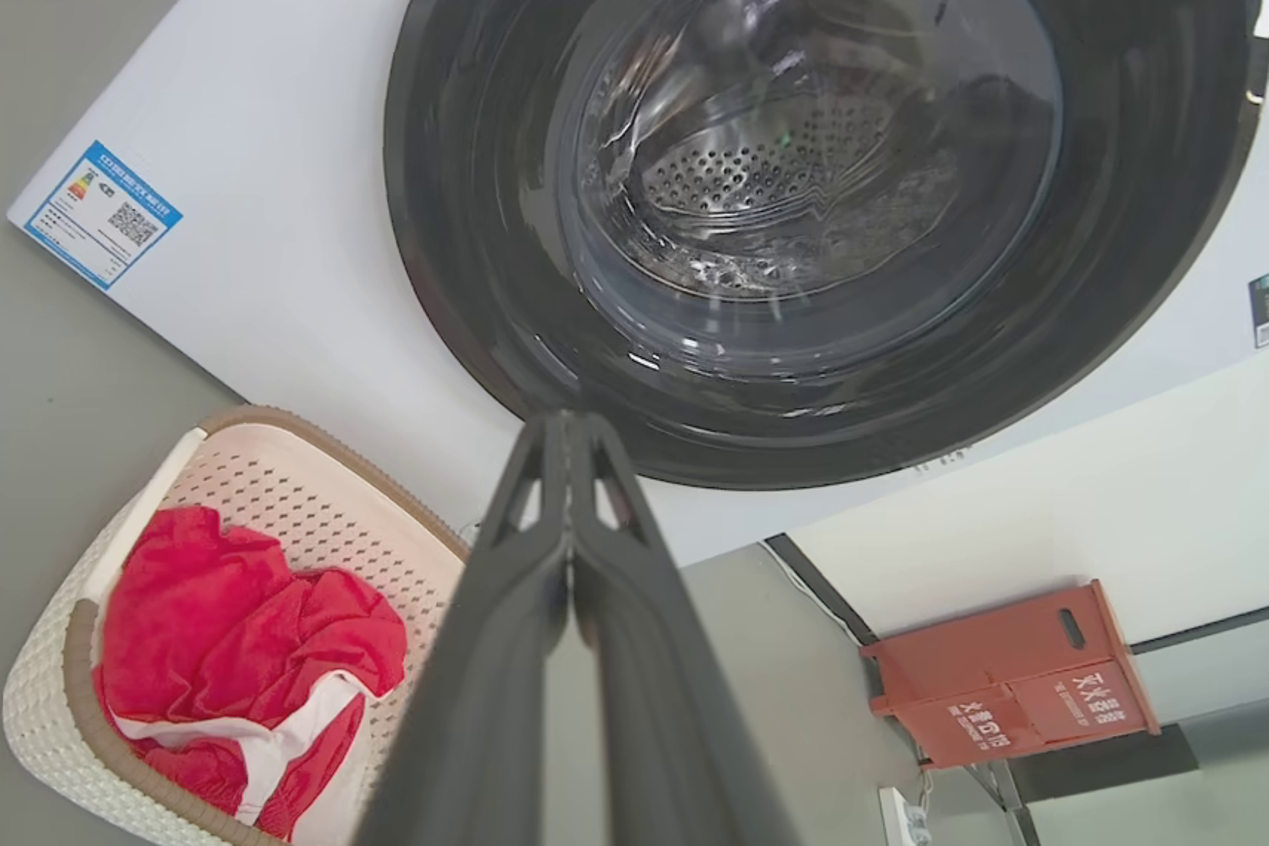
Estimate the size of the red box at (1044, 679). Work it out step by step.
Actual span ≈ 53.9 cm
Edge pixels: (898, 720), (1128, 656)
Span in pixels = √((1128 - 898)² + (720 - 656)²) = 239 px
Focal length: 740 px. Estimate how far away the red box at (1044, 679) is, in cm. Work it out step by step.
Distance = focal length × actual span / span in pixels = 740 × 53.9 / 239 = 166.9 cm
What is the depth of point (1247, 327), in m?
0.54
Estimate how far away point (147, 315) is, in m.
0.56
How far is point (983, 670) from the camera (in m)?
1.75
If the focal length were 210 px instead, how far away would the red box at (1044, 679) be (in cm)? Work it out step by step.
Distance = focal length × actual span / span in pixels = 210 × 53.9 / 239 = 47.4 cm
